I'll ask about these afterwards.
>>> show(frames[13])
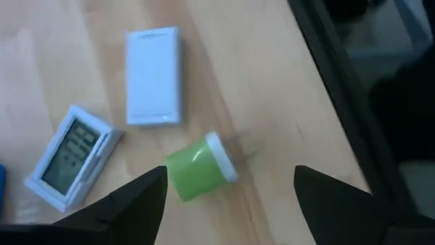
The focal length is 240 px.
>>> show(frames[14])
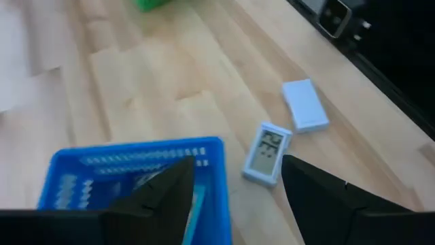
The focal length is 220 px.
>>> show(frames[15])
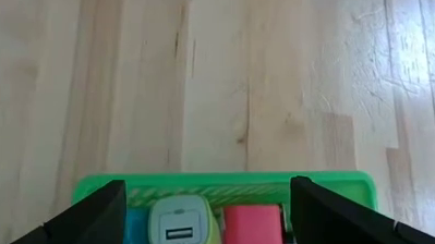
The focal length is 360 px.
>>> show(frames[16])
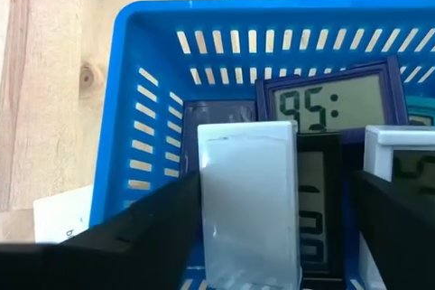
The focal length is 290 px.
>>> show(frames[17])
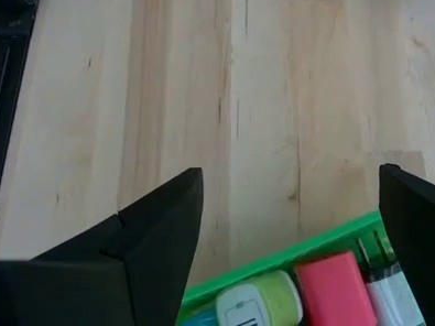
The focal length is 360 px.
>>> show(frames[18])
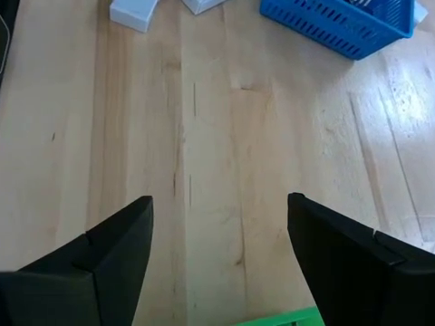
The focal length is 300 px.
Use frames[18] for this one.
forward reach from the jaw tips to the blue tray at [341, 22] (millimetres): 224
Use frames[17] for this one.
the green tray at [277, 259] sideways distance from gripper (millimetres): left by 4
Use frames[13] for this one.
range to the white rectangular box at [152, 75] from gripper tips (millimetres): 79
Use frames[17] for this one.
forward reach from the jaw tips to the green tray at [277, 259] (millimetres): 43
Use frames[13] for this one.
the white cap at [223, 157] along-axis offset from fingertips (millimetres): 15
